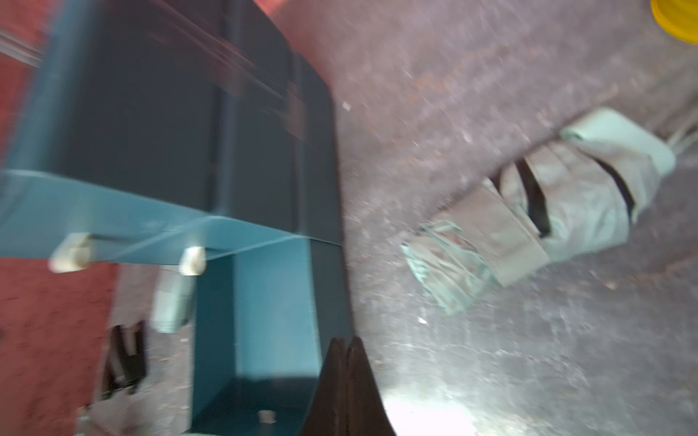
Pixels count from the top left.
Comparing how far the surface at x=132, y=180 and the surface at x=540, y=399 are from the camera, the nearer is the surface at x=132, y=180.
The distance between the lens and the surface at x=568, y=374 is 162 millimeters.
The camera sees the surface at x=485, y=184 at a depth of 176 millimeters.
